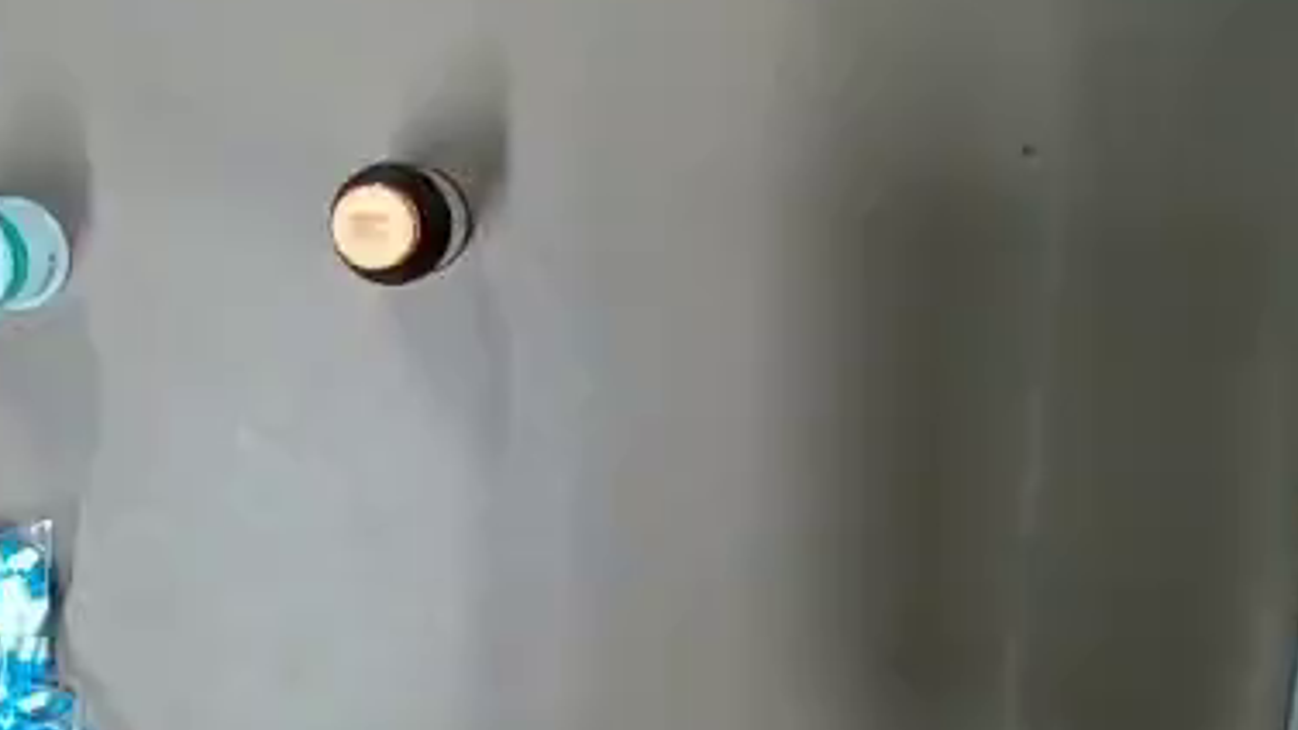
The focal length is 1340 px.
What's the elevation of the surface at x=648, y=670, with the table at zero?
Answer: Roughly 0.0 centimeters.
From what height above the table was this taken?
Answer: Roughly 56.1 centimeters.
